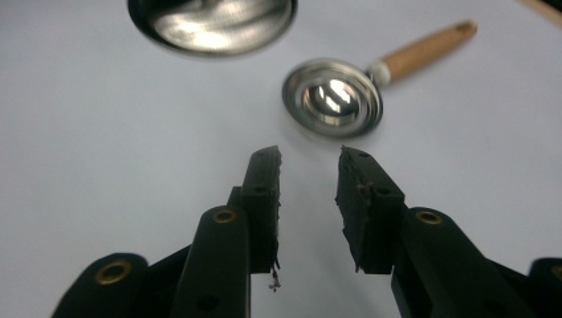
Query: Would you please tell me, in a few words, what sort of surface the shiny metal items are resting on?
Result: A plain, pale surface
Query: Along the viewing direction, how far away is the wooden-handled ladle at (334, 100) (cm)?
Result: around 20.8cm
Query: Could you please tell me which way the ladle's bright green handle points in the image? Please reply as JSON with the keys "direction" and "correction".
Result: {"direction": "up and to the right", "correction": "The handle is light brown and looks wooden, not bright green."}
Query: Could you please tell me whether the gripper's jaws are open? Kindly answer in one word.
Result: Yes
